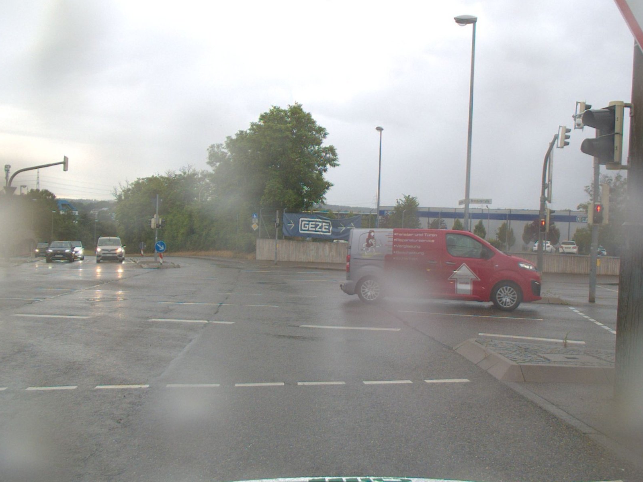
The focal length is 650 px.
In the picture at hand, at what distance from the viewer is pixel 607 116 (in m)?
6.32

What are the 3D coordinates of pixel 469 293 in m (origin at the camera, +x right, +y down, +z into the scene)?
(3.59, 1.22, 15.65)

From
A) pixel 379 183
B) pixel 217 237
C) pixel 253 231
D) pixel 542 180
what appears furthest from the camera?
pixel 217 237

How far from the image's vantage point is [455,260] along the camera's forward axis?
1572 cm

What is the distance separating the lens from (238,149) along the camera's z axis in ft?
172

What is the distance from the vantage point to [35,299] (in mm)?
16876

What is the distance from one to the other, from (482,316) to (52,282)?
52.7 ft

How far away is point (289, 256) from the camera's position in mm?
44883

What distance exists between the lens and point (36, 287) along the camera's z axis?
819 inches

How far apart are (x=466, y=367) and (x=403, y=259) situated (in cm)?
821

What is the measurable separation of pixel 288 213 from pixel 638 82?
3915 centimetres

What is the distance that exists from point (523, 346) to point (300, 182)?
41.5m

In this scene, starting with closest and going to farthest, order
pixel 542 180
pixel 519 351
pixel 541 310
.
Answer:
pixel 519 351 → pixel 541 310 → pixel 542 180

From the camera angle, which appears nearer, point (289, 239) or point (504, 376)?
point (504, 376)

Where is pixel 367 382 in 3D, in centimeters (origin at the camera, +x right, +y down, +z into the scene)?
(50, 145, 698)

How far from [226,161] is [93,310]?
4281cm

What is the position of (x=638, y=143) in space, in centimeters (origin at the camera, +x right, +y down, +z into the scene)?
(310, -91, 632)

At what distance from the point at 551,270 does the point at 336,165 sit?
21.2 metres

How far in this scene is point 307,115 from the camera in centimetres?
4831

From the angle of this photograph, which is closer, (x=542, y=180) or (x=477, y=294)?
(x=477, y=294)

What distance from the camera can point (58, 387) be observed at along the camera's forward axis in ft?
22.2

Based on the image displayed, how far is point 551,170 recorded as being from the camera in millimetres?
31154

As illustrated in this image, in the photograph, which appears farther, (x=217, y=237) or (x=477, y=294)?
(x=217, y=237)
